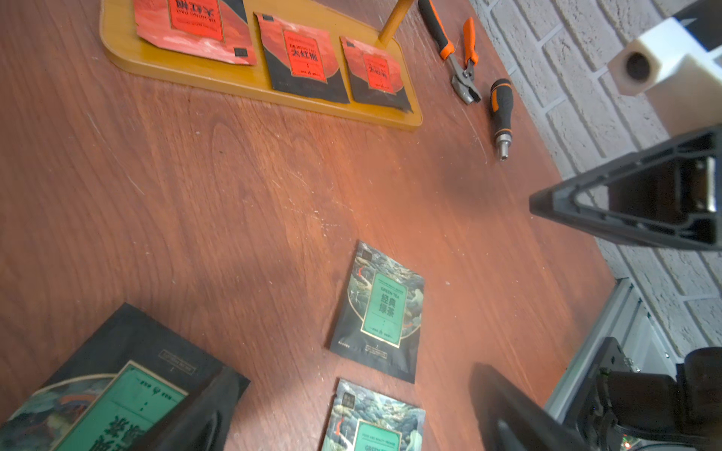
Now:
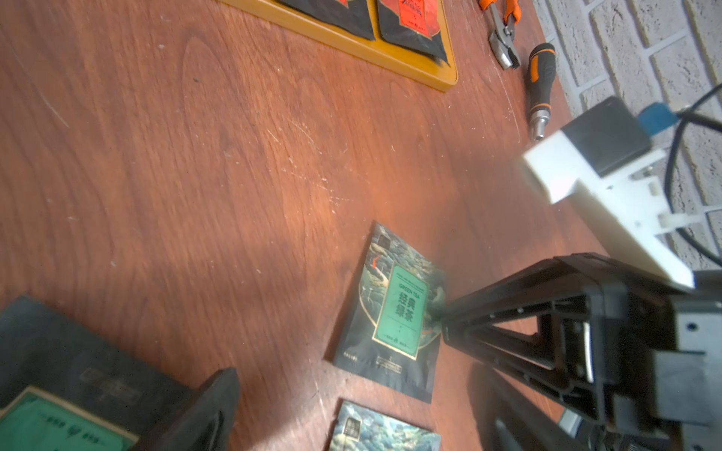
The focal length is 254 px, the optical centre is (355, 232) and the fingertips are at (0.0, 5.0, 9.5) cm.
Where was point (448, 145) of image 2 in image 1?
[418, 173]
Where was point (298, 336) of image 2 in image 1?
[302, 330]
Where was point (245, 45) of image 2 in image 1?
[253, 122]
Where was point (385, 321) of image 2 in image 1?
[371, 317]
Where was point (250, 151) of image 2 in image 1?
[260, 197]
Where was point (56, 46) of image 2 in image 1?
[135, 144]
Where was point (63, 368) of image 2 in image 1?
[148, 349]
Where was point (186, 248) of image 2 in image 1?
[220, 269]
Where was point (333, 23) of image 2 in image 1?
[315, 96]
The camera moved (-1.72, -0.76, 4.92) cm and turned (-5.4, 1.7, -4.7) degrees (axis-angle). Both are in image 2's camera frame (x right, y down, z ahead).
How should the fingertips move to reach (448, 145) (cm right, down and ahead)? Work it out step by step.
Match in image 1: (418, 173)
Lens distortion: small
Without the rotation = (418, 173) rotated by (5.4, -1.7, 4.7) degrees = (417, 153)
Shift in x = 417 - 448 = -31 px
Pixels from centre = 417 - 355 = 62 px
Depth = (focal length · move right - pixels from centre · move ahead) / shift = (254 · (-1.72) - 62 · 4.92) / (-31) = (-436.88 - 305.04) / (-31) = -741.92 / (-31) = 23.9 cm
Right of the camera ≈ 8.8 cm
Down from the camera ≈ -7.7 cm
Offset = (right, down, depth) - fingertips = (8.8, -7.7, 23.9) - (0.0, 5.0, 9.5) = (8.8, -12.7, 14.4) cm
Is that point where the fingertips would close? no
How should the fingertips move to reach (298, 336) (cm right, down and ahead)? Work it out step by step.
Match in image 1: (302, 330)
Lens distortion: small
Without the rotation = (302, 330) rotated by (5.4, -1.7, 4.7) degrees = (289, 299)
Shift in y = 299 - 336 = -37 px
Pixels from centre = 299 - 232 = 67 px
Depth = (focal length · move down - pixels from centre · move ahead) / shift = (254 · (-0.76) - 67 · 4.92) / (-37) = (-193.04 - 329.64) / (-37) = -522.68 / (-37) = 14.1 cm
Right of the camera ≈ -3.1 cm
Down from the camera ≈ 5.4 cm
Offset = (right, down, depth) - fingertips = (-3.1, 5.4, 14.1) - (0.0, 5.0, 9.5) = (-3.1, 0.4, 4.6) cm
Is that point where the fingertips would close? no
